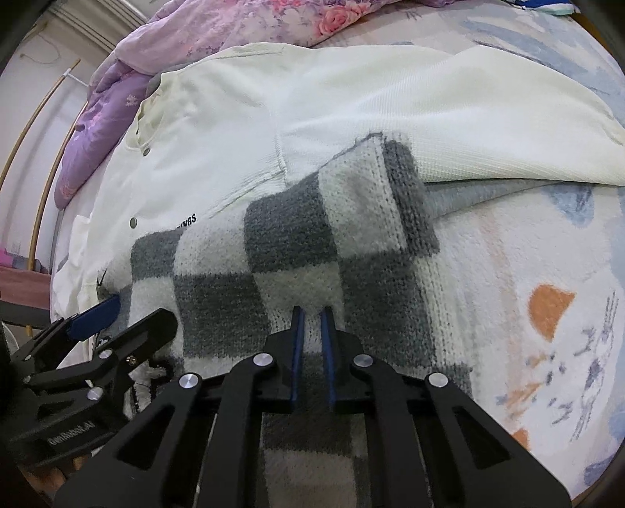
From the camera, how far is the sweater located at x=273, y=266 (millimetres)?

120 mm

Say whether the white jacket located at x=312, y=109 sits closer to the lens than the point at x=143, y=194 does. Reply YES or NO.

YES

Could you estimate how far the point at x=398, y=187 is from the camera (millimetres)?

96 mm

